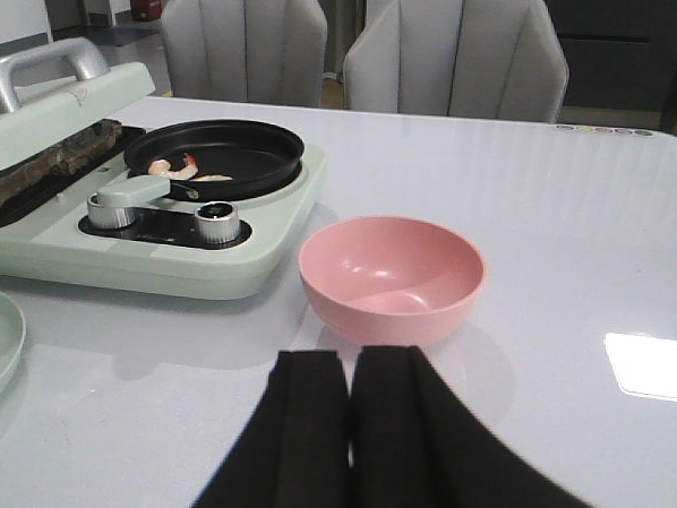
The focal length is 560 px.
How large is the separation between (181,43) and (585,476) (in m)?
1.602

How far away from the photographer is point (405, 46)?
49.34 inches

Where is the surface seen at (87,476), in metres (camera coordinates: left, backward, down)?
(0.136, -0.308, 0.121)

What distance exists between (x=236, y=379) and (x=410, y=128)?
549 mm

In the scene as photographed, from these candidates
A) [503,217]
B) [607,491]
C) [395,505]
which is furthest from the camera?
[503,217]

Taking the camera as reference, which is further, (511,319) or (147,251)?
(511,319)

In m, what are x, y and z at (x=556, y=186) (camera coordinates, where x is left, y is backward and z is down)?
(-0.254, -0.652, -0.079)

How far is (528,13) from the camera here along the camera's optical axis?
117.2 cm

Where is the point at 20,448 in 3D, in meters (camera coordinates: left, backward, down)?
(0.180, -0.321, 0.110)

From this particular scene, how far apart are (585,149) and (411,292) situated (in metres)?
0.467

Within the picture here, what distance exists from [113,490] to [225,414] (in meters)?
0.073

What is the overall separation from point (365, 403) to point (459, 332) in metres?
0.337

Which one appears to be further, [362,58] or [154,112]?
[362,58]

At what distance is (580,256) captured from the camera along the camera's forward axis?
20.37 inches

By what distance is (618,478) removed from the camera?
0.313 meters

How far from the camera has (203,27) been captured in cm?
165.1

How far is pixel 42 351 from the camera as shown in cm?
38.9

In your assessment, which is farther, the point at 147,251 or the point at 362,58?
the point at 362,58

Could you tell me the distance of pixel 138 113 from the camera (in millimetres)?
843

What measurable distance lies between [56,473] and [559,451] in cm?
28.2

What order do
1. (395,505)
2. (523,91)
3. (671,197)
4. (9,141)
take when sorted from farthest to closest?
(523,91) → (671,197) → (9,141) → (395,505)

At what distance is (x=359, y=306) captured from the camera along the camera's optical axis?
16.30 inches

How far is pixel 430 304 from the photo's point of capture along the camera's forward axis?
1.358 ft
